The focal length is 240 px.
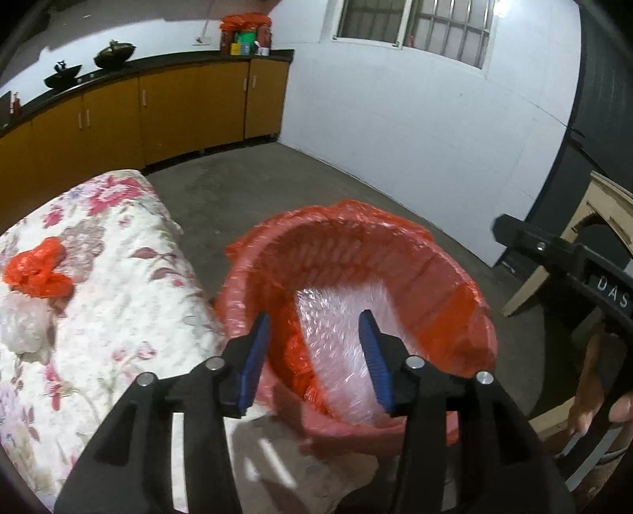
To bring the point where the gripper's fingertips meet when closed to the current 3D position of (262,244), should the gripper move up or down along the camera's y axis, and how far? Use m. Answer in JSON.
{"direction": "up", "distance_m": 0.049}

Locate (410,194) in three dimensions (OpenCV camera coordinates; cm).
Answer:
(58.8, -38.9, 137.5)

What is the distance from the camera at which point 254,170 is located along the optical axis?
1505 mm

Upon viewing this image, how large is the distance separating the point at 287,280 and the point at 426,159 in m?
1.264

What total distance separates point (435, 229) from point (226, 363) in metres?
1.464

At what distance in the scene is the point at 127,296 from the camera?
16.6cm

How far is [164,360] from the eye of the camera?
0.138 metres

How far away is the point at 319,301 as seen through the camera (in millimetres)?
335

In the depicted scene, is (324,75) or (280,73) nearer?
(324,75)

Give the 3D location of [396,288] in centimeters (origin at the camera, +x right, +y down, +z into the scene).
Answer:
(12.1, 4.5, 34.7)

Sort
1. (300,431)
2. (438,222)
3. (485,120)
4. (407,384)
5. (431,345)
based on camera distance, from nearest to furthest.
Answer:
(407,384)
(300,431)
(431,345)
(485,120)
(438,222)

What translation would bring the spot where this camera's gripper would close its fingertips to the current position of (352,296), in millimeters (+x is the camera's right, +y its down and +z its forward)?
(56, 22, 225)

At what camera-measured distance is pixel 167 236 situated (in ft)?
0.829

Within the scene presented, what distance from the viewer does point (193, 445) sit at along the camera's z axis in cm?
4.1

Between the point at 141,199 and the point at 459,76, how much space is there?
4.674 feet

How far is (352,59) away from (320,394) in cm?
173.8

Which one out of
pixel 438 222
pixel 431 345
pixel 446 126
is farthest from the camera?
pixel 438 222

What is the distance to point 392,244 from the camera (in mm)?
324

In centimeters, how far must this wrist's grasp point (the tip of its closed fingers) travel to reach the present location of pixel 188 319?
10.5

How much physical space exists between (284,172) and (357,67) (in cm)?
88.4

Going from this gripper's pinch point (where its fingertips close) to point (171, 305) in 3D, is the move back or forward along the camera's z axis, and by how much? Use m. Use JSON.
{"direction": "forward", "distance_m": 0.041}

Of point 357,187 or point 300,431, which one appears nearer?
point 300,431

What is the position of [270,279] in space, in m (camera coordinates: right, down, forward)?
(-0.046, 0.022, 0.251)

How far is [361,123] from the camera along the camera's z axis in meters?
1.380

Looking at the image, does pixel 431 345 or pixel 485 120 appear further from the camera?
pixel 485 120

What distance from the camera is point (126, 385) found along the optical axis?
115 millimetres

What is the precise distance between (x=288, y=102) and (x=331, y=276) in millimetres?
1896
